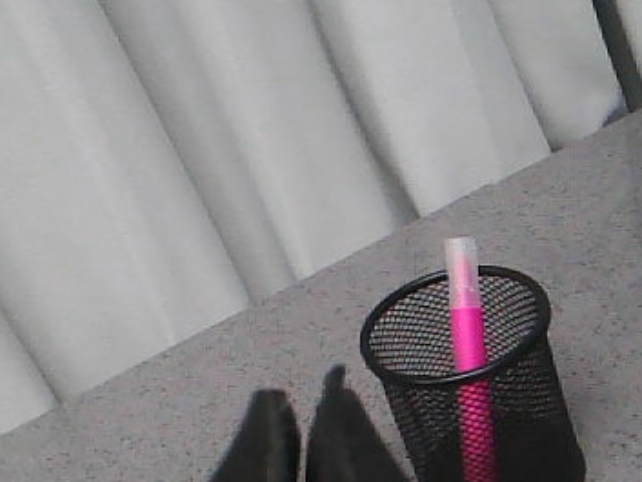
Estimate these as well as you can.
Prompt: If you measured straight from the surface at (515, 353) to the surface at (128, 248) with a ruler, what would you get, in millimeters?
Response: roughly 334 mm

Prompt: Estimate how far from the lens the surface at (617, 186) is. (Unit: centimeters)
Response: Close to 66.8 cm.

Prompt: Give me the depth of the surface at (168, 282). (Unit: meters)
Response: It's roughly 0.652 m from the lens.

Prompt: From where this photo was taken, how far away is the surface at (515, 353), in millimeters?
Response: That's 381 mm.

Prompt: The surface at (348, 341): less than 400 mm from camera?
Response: no

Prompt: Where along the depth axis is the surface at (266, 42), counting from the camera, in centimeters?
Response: About 62.4 cm.

